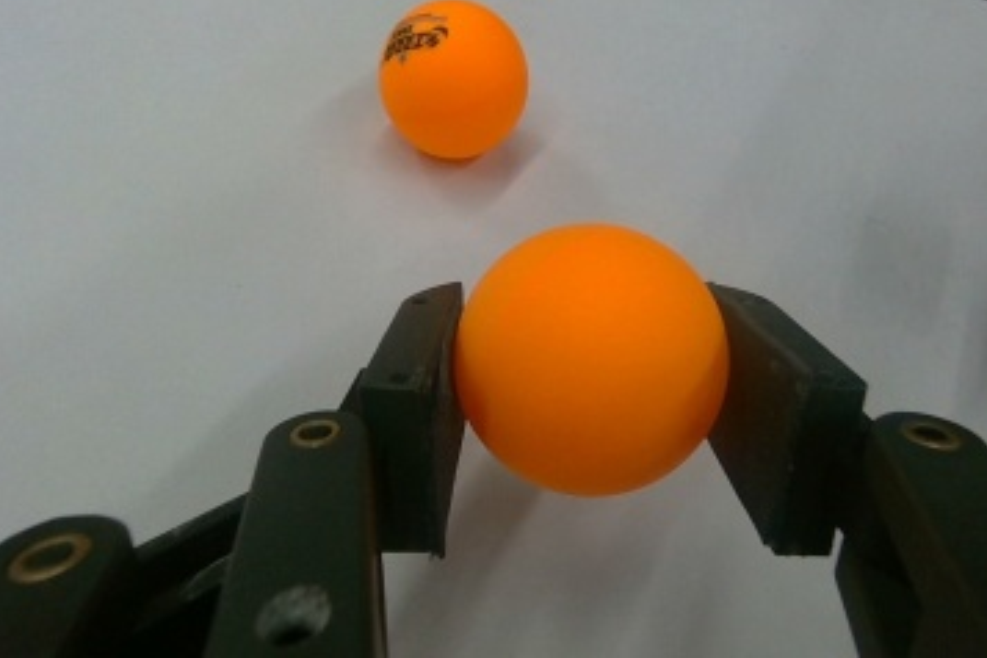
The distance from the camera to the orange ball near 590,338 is 3 in.
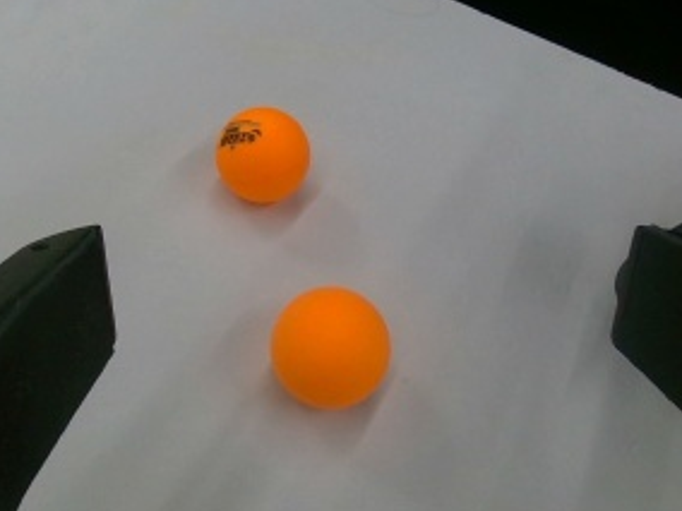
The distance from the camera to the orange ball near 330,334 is 6 in.
